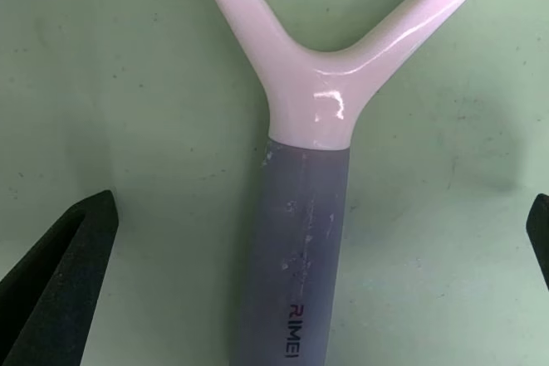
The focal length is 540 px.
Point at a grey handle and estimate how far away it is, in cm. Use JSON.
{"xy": [290, 280], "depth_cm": 10.9}
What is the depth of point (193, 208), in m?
0.12
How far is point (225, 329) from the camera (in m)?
0.14
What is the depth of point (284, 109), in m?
0.10
